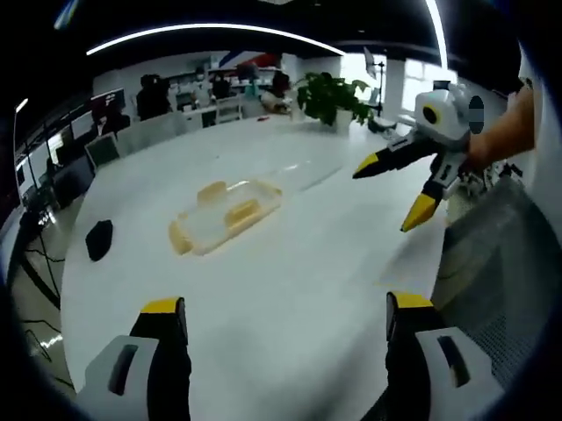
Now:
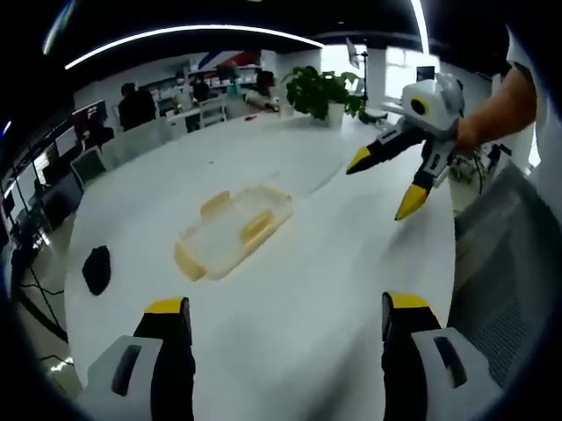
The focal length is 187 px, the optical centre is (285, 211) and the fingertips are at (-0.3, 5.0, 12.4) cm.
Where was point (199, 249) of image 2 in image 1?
[191, 229]
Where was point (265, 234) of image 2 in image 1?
[251, 221]
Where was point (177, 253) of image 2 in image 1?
[171, 230]
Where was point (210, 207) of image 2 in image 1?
[206, 194]
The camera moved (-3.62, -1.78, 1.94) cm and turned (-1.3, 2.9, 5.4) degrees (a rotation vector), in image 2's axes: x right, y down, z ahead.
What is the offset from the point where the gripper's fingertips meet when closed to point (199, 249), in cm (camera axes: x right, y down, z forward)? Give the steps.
Same point in image 1: (191, 229)
Lens distortion: too large to triangulate
Depth by eye ~ 23.8 cm
Right of the camera ~ -12.1 cm
Down from the camera ~ 5.4 cm
From the fingertips = (right, down, depth) - fingertips = (-12.1, 5.4, 23.8) - (-0.3, 5.0, 12.4) = (-11.8, 0.4, 11.4) cm
Between the fingers? no
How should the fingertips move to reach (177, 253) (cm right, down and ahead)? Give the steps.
Same point in image 1: (171, 230)
Lens distortion: too large to triangulate
Depth by eye ~ 22.4 cm
Right of the camera ~ -15.0 cm
Down from the camera ~ 5.9 cm
From the fingertips = (right, down, depth) - fingertips = (-15.0, 5.9, 22.4) - (-0.3, 5.0, 12.4) = (-14.7, 0.9, 10.0) cm
Between the fingers? no
